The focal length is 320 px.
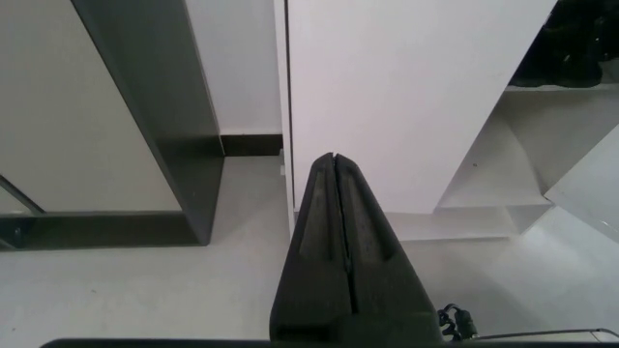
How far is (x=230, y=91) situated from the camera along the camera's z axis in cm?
66.4

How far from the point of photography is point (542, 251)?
2.137ft

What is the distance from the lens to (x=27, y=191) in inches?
19.07

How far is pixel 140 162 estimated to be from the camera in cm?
44.1

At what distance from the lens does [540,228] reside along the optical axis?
0.684 meters

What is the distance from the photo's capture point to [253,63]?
0.613 m

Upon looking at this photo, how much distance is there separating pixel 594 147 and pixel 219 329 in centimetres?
65.8

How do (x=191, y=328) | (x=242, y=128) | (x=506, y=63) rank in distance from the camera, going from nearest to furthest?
(x=506, y=63)
(x=191, y=328)
(x=242, y=128)

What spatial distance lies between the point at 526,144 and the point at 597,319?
34.1 centimetres

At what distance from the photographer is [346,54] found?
32.8cm

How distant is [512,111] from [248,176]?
1.948 feet

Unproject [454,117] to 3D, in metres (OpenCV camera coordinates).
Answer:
(0.182, -0.075, 0.392)

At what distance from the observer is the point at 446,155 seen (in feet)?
1.454

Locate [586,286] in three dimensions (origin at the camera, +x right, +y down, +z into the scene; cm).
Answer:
(54.1, 21.1, 60.7)

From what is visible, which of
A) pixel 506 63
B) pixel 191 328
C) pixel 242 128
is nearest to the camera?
pixel 506 63

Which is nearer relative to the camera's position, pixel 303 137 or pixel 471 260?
pixel 303 137

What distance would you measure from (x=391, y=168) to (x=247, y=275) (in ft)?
1.129

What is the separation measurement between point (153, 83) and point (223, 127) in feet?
1.040

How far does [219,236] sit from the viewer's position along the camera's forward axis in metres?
0.660

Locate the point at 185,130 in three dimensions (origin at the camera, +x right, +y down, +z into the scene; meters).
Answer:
(-0.204, -0.080, 0.530)

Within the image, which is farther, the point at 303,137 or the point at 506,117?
the point at 506,117

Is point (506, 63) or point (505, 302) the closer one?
point (506, 63)

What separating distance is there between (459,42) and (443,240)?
45.8cm
